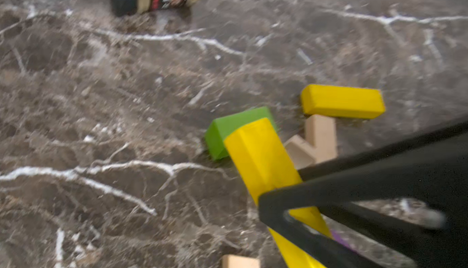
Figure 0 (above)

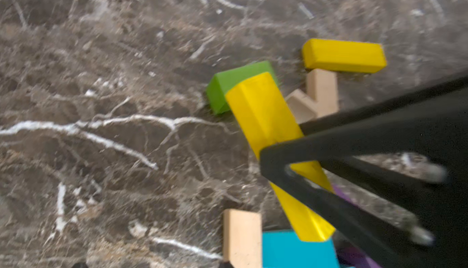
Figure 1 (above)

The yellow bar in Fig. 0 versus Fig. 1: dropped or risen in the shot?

Dropped

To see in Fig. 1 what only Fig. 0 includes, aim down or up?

Up

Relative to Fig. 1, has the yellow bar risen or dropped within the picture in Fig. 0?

Dropped

